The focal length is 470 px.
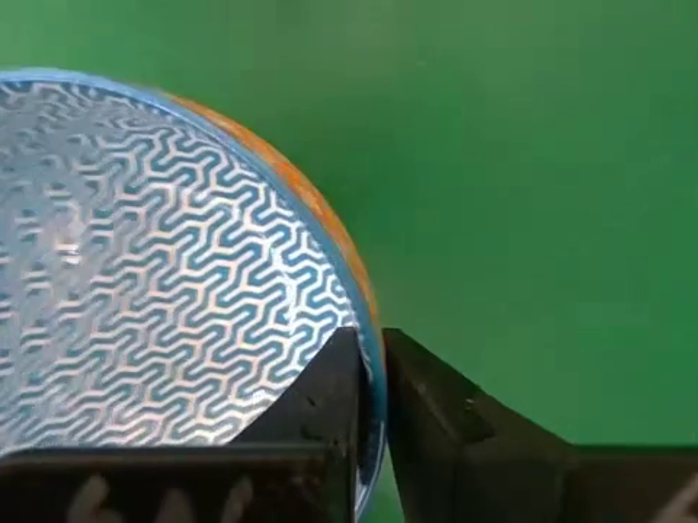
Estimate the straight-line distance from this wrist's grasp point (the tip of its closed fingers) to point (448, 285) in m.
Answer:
0.06

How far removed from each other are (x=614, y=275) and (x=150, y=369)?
15.0 centimetres

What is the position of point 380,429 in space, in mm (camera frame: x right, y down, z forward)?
(6, 32, 90)

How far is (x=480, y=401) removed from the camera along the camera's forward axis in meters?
0.07

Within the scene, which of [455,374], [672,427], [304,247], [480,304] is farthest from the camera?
[672,427]

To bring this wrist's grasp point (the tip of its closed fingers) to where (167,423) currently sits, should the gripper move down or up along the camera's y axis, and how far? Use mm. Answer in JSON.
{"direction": "down", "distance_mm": 24}

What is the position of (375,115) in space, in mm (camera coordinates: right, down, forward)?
(8, -43, 141)

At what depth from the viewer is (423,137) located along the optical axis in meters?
0.14

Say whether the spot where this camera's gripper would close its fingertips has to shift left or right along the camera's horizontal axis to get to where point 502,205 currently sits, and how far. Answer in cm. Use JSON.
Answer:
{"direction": "right", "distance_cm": 4.4}

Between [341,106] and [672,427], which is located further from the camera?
[672,427]

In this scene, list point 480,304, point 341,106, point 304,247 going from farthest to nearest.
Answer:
point 480,304 → point 341,106 → point 304,247

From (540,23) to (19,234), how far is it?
15.3 cm

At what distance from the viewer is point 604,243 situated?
0.16 meters

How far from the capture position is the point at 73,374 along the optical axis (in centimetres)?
12.4

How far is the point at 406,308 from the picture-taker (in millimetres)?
161

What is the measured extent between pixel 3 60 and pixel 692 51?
20.0 centimetres

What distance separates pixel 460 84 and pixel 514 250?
55mm

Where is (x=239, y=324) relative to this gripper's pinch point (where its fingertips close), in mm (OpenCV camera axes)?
(-34, -3, 14)

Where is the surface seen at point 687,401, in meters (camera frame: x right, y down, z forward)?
(0.126, 0.052, 0.180)

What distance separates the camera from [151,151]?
111 mm

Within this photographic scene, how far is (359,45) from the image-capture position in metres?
0.14

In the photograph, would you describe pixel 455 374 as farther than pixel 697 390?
No

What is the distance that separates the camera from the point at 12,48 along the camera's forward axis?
12.9 centimetres

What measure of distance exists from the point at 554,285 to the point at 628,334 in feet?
0.12

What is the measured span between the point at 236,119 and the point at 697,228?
152 mm

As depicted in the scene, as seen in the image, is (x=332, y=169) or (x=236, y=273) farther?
(x=332, y=169)

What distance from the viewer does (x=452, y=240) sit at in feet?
0.51
